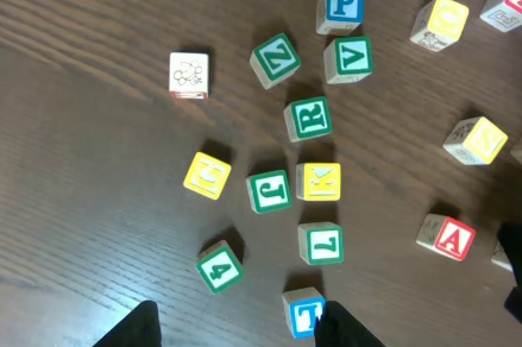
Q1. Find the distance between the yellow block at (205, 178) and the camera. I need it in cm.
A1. 30.6

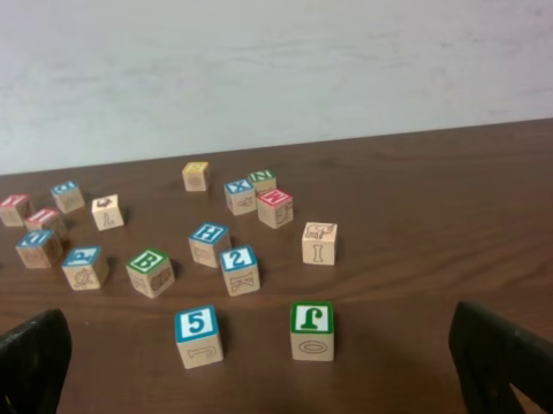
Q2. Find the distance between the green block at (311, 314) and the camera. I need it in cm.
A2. 27.2

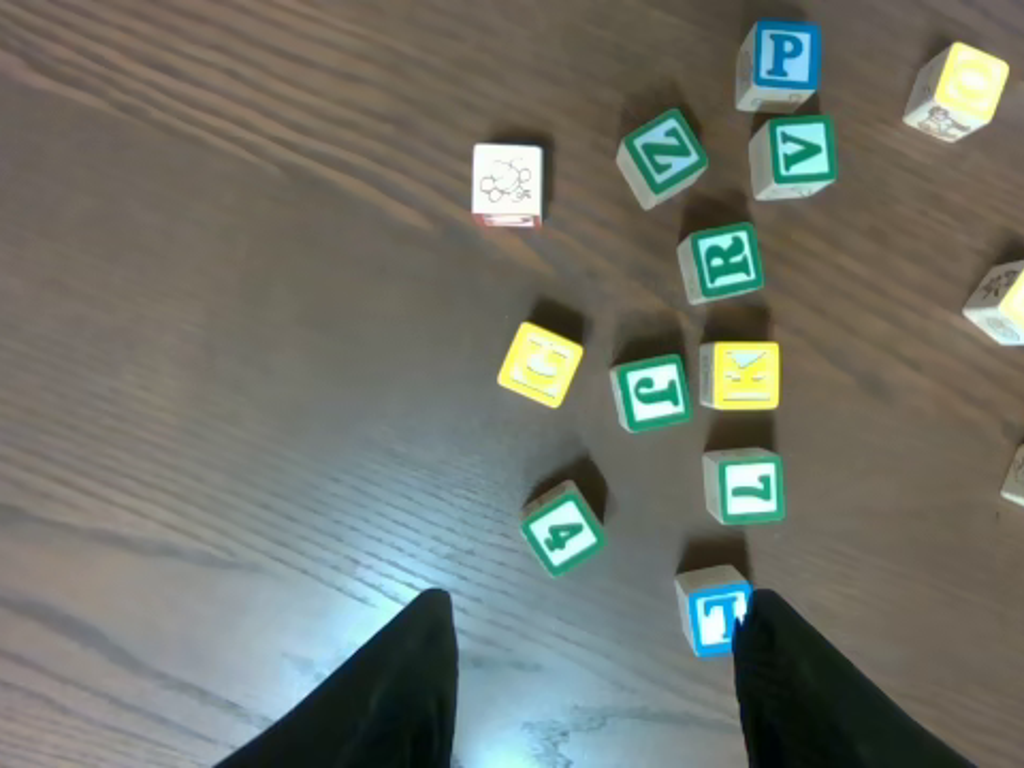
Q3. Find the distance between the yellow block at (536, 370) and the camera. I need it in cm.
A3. 30.7

